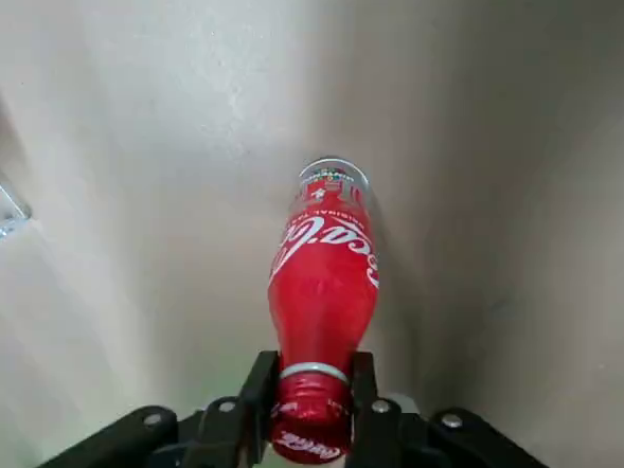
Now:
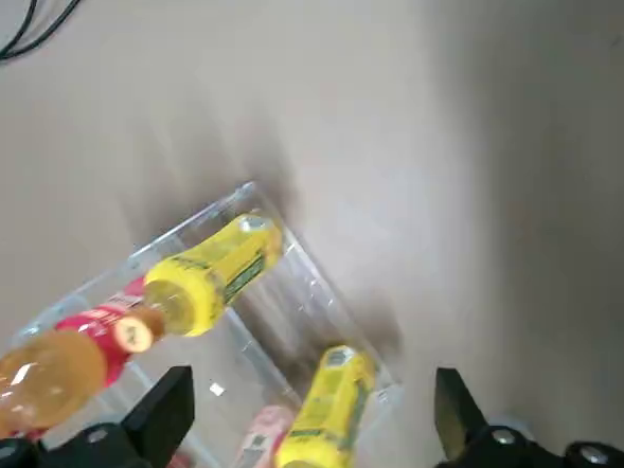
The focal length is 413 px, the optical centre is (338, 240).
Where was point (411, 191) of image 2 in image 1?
out of view
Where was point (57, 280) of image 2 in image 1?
out of view
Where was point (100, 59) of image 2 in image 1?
out of view
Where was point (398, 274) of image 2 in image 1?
out of view
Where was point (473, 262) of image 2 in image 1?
[123, 3]
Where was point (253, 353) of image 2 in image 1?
out of view
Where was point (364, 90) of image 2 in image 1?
out of view
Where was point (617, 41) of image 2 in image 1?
out of view
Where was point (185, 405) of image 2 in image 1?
on the gripper
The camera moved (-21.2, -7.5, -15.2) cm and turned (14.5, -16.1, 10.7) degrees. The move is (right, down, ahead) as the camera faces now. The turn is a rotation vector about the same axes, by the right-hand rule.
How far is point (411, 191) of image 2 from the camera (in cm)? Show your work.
In image 1: out of view, so can't triangulate
Estimated depth ≈ 43.0 cm
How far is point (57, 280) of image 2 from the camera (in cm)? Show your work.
In image 1: out of view, so can't triangulate
Estimated depth ≈ 60.4 cm
